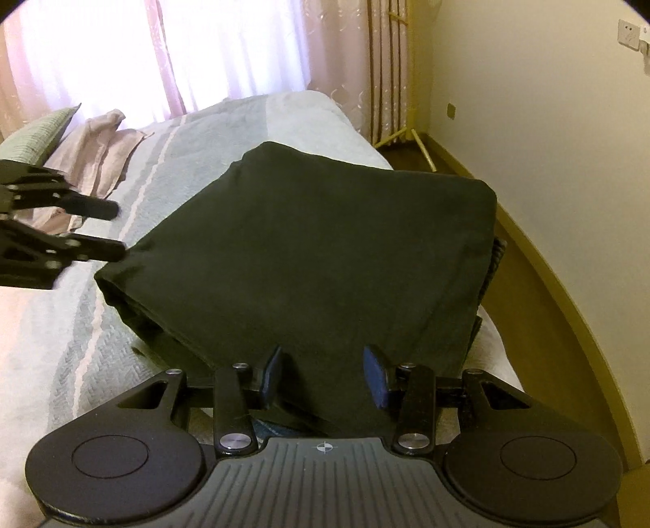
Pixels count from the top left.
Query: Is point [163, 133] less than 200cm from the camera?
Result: Yep.
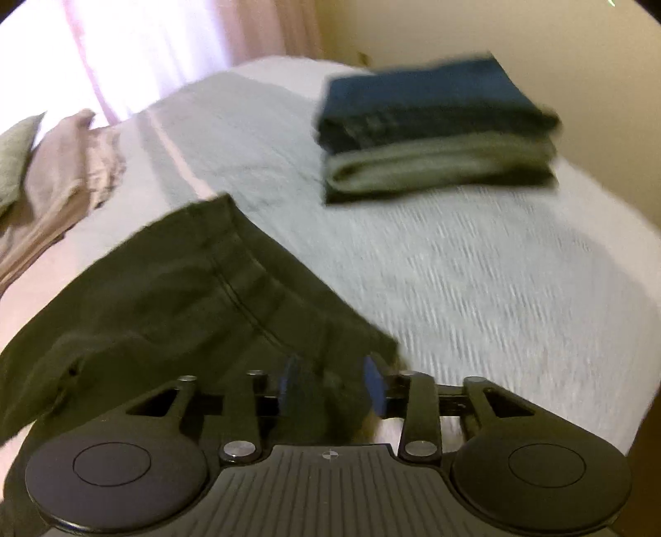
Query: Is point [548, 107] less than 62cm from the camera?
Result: Nope.
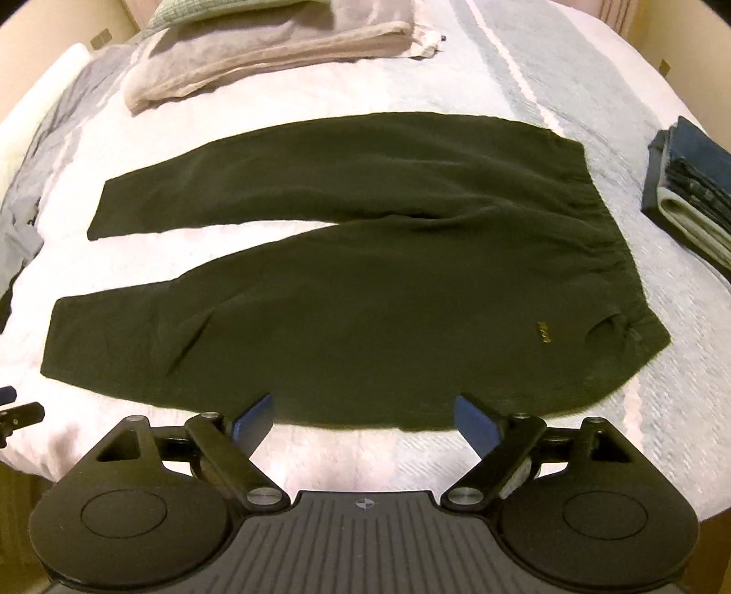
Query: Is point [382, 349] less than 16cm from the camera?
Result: Nope.
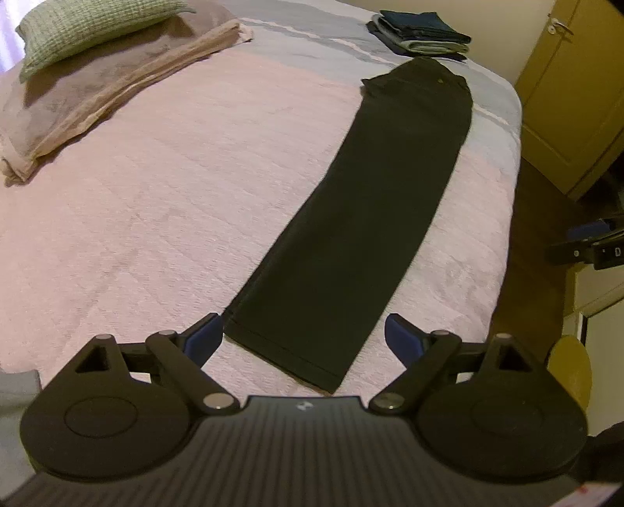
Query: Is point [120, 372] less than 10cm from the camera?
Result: Yep.
